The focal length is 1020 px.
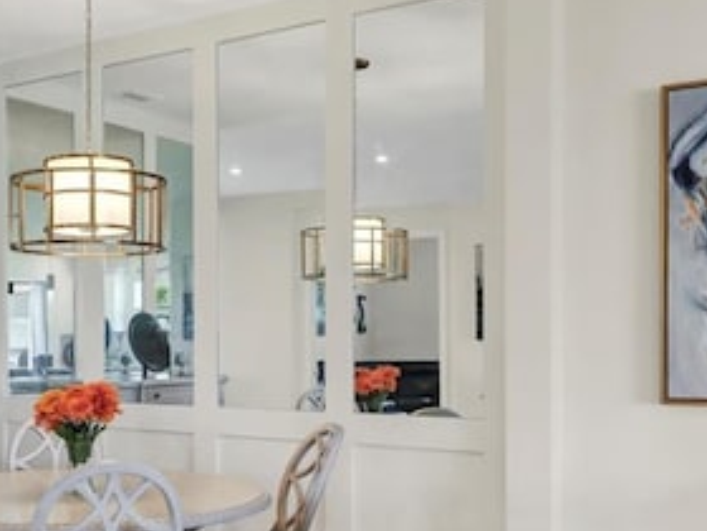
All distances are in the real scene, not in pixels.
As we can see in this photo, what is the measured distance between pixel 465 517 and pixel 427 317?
82 cm

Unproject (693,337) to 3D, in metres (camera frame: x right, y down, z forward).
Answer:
(1.17, 0.26, 3.79)

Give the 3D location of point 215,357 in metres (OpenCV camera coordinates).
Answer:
(-0.64, 0.43, 4.70)

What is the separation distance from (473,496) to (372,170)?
1.41m

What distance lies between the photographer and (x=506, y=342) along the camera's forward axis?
401 cm

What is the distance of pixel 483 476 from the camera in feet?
13.4

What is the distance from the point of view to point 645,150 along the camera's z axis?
3.95 m

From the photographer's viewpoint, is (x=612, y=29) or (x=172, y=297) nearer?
(x=612, y=29)

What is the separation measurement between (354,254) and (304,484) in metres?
1.04

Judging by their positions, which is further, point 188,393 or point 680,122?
point 188,393

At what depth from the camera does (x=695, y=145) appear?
3.84 meters

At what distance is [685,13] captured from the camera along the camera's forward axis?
3925 millimetres

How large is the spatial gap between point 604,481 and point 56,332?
2827 mm

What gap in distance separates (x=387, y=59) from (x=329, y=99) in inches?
11.5

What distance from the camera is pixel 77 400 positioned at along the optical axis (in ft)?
10.7

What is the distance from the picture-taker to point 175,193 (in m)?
4.84

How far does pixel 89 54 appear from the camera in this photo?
482cm

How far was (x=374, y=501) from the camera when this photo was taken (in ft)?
14.1

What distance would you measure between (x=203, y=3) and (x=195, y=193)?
0.84 m

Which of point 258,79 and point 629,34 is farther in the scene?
point 258,79

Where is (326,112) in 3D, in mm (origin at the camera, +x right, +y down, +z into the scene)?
(-128, -657, 4528)
